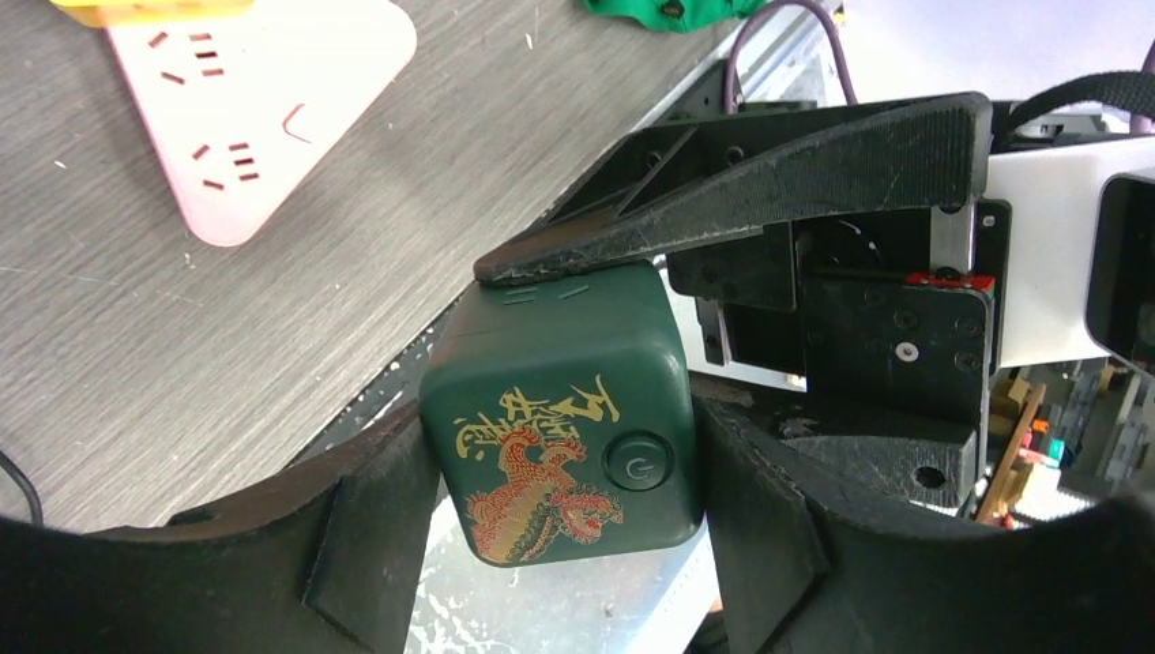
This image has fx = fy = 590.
- If this photo were mirrored horizontally, which would appear on the right, the dark green cube plug or the pink power strip?
- the pink power strip
- Once the picture is given a quarter turn to the right, is the dark green cube plug positioned lower or higher than the pink power strip?
- lower
- If a depth cutoff kept only the closer of the dark green cube plug and the pink power strip, would the dark green cube plug be kept?
- yes
- If you ran a tape measure from the lens to each object, which of the dark green cube plug or the pink power strip would give the smaller reading?
- the dark green cube plug
